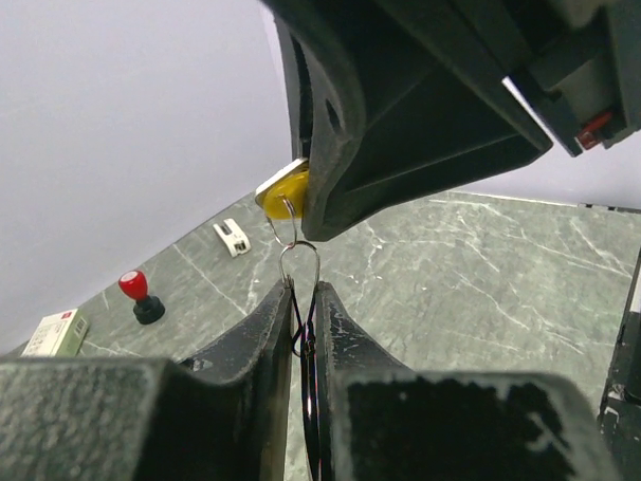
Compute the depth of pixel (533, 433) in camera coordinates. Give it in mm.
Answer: 30 millimetres
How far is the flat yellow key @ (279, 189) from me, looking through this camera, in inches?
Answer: 4.8 inches
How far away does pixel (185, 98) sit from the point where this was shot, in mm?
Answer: 775 millimetres
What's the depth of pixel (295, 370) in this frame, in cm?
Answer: 46.6 centimetres
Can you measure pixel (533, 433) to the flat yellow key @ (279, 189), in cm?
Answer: 10.0 centimetres
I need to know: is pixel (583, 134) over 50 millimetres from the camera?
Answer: yep
